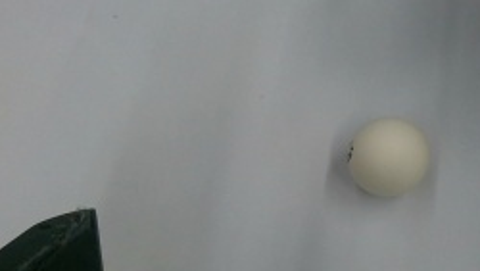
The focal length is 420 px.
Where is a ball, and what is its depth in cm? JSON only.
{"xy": [384, 154], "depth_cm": 19.7}
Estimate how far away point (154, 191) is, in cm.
24.8
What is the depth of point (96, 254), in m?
0.08
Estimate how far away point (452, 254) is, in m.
0.21
